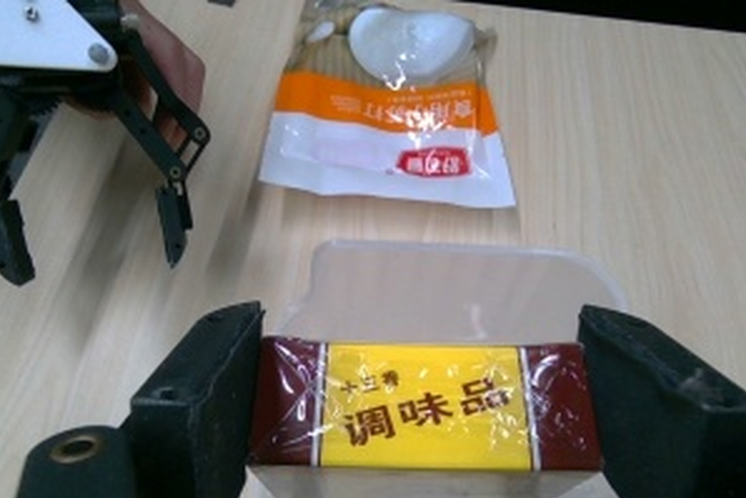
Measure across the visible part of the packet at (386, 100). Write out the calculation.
Physical size ≈ 14.2 cm
Endpoints: (277, 91), (492, 110)
Size in pixels = sqrt((492 - 277)^2 + (110 - 91)^2) = 216 px
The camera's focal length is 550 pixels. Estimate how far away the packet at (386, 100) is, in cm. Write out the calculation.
Distance from the camera = focal length * physical size / size in pixels = 550 * 14.2 / 216 = 36.2 cm
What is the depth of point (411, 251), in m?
0.23
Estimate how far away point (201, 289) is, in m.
0.31
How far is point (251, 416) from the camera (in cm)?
8.4
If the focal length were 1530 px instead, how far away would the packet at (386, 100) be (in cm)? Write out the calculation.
Distance from the camera = focal length * physical size / size in pixels = 1530 * 14.2 / 216 = 100.6 cm
